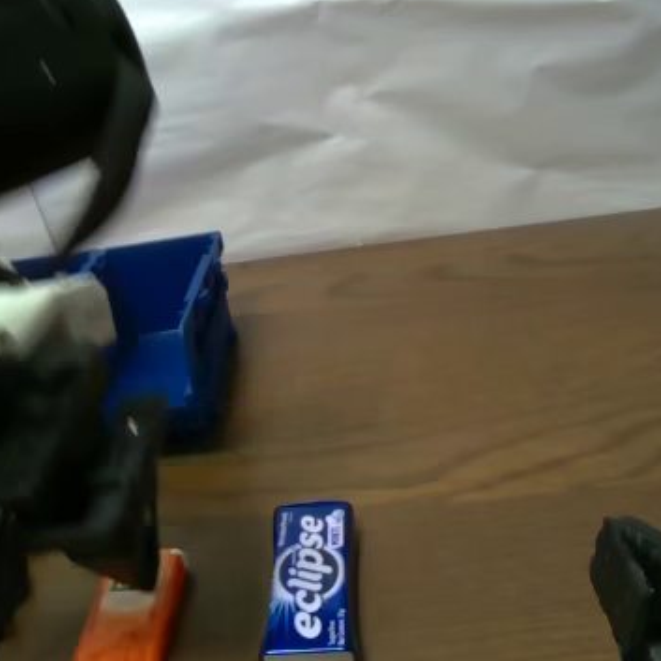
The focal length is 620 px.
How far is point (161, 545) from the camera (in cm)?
31.8
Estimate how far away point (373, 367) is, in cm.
43.3
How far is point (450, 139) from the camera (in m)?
0.56
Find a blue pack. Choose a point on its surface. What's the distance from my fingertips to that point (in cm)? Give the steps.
Where the fingertips would meet: pixel (316, 518), depth ≈ 9.9 cm
Blue pack: pixel (311, 605), depth ≈ 24.6 cm
Forward = object depth − fingertip depth = 24.6 − 9.9 = 14.7 cm
Right of the fingertips ≈ -0.2 cm
Down from the fingertips ≈ 8.0 cm
Straight-line distance = √(forward² + right² + down²) = √(14.7² + (-0.2)² + 8.0²) = 16.7 cm
